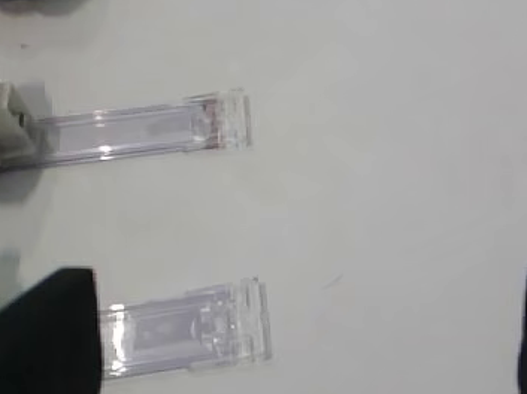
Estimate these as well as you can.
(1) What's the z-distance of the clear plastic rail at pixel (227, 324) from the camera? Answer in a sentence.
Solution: I'd say 345 millimeters.
